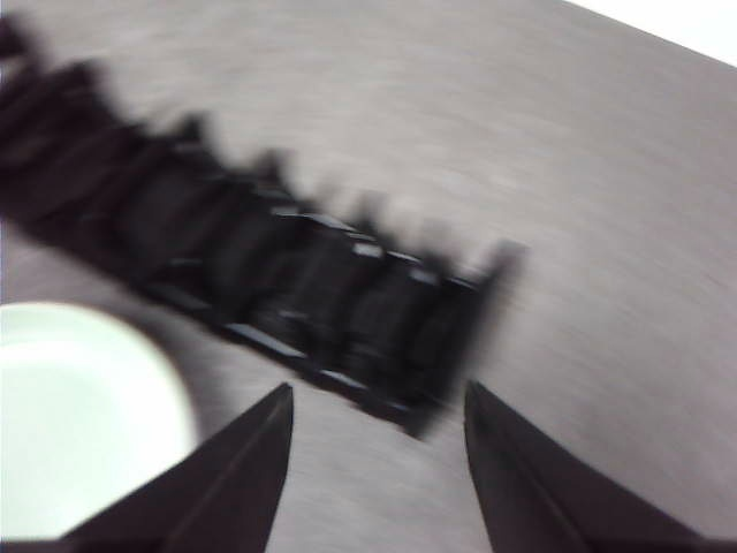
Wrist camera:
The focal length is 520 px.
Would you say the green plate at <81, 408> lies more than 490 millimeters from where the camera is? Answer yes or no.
no
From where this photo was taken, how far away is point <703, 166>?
The camera is 478 millimeters from point <703, 166>.
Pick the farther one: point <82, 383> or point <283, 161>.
I'd go with point <283, 161>.
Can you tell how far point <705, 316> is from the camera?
That's 399 millimeters.
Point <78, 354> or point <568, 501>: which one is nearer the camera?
I'd say point <568, 501>.
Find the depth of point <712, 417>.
Around 360 millimeters.
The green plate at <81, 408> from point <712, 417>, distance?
Just about 414 millimeters.
